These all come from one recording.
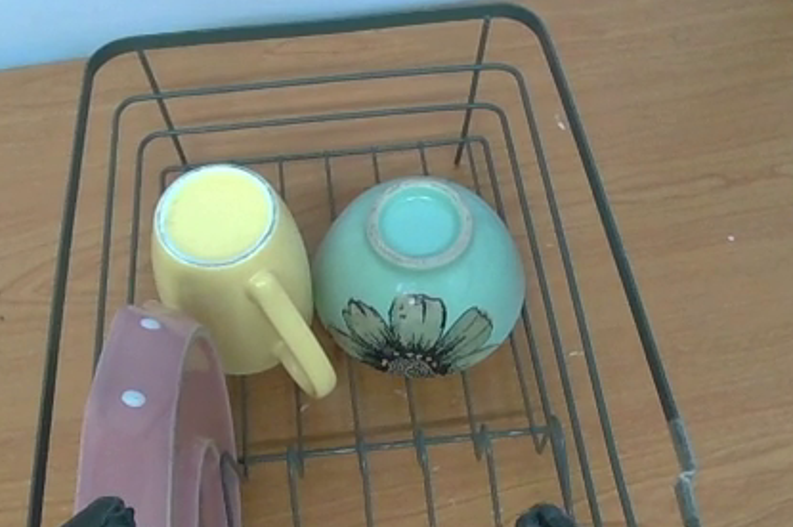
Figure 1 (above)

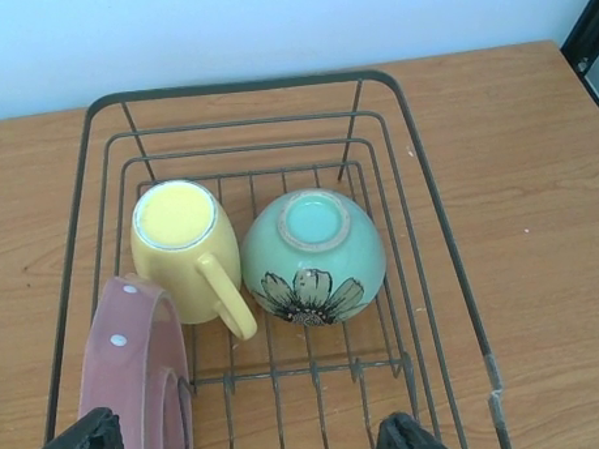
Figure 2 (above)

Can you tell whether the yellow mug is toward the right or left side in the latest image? left
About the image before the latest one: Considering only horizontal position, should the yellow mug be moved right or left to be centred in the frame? right
